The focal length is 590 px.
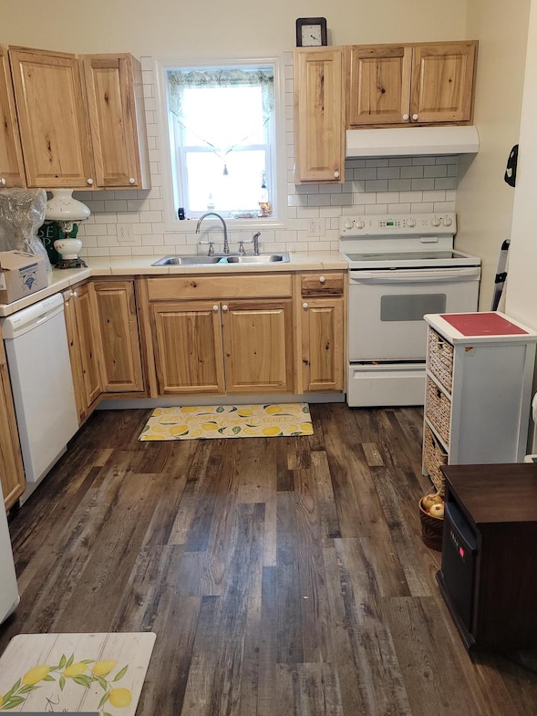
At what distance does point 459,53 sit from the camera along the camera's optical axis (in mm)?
3506

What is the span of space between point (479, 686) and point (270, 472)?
1490mm

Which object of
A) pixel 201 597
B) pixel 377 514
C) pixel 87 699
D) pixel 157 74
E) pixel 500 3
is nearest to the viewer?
pixel 87 699

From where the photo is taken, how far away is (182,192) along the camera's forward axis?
417cm

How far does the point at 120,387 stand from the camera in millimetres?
3783

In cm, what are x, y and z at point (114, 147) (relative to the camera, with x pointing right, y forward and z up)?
(-96, 368, 131)

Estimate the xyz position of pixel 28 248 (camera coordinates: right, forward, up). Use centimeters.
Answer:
(-128, 316, 58)

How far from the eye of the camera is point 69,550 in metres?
2.39

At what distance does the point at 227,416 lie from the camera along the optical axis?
3735 millimetres

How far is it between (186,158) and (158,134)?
27 centimetres

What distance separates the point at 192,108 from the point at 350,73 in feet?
3.67

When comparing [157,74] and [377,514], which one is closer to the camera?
[377,514]

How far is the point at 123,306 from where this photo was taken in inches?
144

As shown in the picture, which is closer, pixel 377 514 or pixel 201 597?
pixel 201 597

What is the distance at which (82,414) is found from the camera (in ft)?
11.2

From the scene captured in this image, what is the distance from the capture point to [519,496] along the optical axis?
5.93 ft

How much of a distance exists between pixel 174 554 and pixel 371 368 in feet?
5.95

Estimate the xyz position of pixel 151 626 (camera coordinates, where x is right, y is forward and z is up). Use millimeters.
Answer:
(-388, 1954, -891)

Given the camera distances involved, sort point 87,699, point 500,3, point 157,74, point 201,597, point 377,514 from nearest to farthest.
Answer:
point 87,699 < point 201,597 < point 377,514 < point 500,3 < point 157,74

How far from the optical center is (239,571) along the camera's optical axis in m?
2.23

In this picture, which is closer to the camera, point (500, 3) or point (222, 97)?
point (500, 3)

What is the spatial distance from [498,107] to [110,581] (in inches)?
118

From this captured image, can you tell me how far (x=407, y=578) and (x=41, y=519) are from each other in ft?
5.24
